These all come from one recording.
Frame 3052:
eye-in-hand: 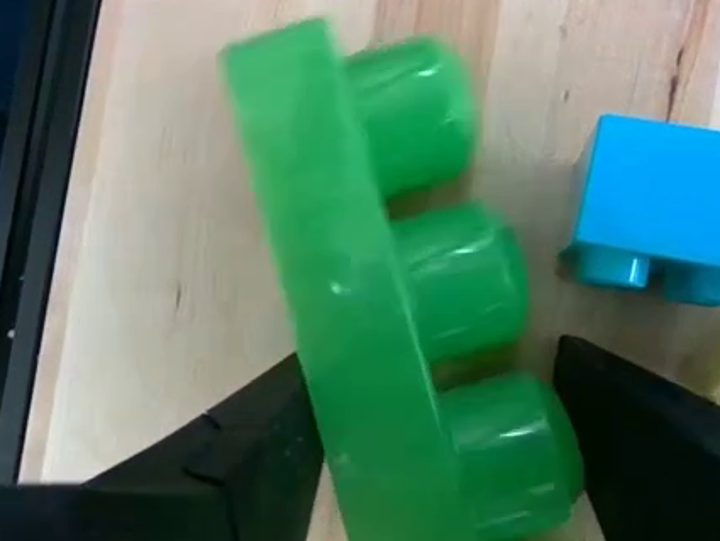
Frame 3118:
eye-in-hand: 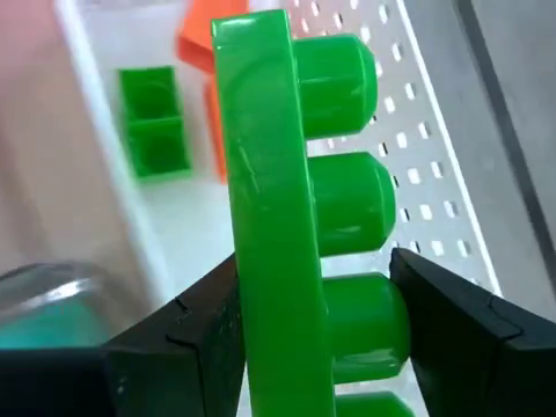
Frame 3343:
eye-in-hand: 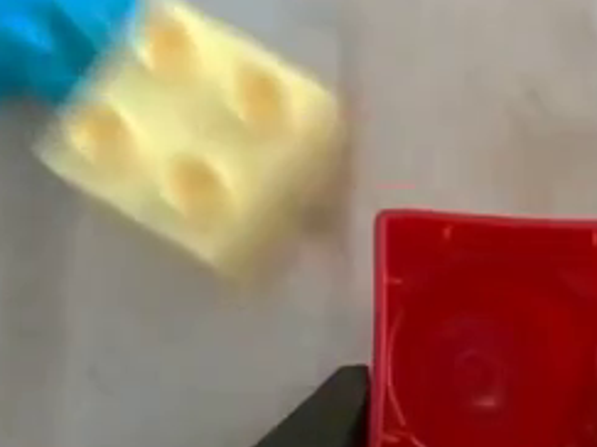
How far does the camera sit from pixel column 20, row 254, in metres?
Roughly 0.140 metres.

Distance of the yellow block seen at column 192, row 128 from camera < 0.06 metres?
Nope.

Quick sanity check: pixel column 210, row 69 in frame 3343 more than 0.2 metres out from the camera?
Nope.

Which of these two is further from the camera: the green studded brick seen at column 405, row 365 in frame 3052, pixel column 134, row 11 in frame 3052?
Pixel column 134, row 11 in frame 3052.

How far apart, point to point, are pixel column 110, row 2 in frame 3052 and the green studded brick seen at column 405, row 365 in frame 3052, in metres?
Roughly 0.116 metres.

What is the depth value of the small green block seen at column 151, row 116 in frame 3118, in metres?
Roughly 0.225 metres.

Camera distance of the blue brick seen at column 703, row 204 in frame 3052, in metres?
Roughly 0.072 metres.

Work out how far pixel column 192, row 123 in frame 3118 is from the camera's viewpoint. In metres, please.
Roughly 0.258 metres.

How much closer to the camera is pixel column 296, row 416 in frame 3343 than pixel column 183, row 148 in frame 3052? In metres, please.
0.041 metres.

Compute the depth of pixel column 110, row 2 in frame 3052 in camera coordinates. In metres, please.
Roughly 0.136 metres.

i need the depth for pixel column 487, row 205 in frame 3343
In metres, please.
Roughly 0.132 metres.

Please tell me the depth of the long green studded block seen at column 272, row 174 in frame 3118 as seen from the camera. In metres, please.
Roughly 0.080 metres.

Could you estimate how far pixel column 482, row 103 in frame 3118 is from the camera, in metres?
Roughly 1.422 metres.

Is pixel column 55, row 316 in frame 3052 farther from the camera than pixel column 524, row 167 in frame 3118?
Nope.

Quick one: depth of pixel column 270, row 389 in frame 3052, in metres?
Roughly 0.084 metres.

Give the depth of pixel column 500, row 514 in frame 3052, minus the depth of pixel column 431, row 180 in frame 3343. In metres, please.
-0.050 metres.

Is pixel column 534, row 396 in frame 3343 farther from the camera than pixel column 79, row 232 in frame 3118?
Nope.

